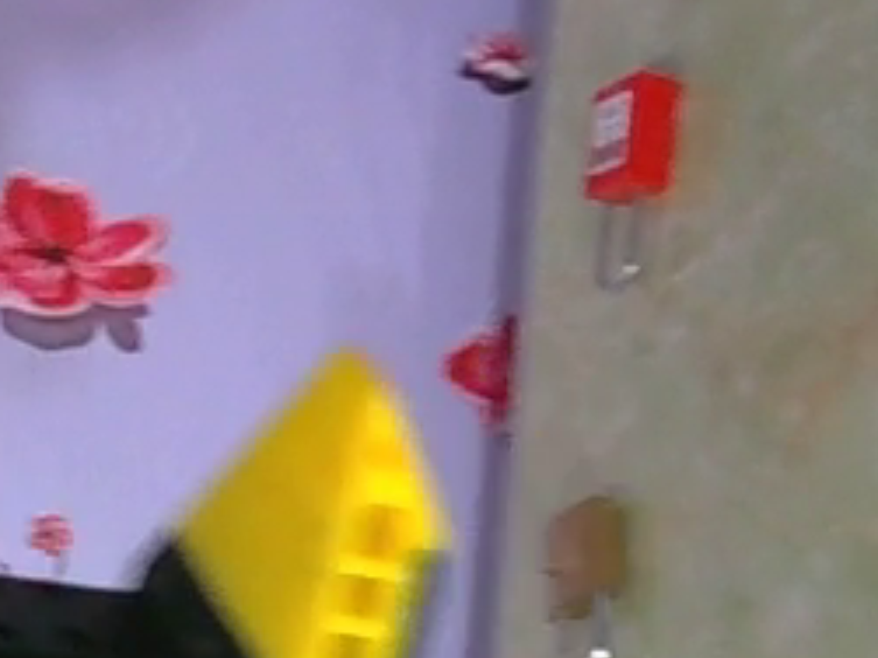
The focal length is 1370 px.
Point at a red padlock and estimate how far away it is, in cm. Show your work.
Position in the image: (634, 110)
Edge pixels: (618, 286), (641, 70)
Size in the image = √((641 - 618)² + (286 - 70)²) = 217 px
Real size ≈ 8.8 cm
Depth = focal length · real size / size in the image = 1370 · 8.8 / 217 = 55.6 cm
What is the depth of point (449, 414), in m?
0.756
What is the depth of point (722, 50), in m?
0.520
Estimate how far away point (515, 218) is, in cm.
77.5
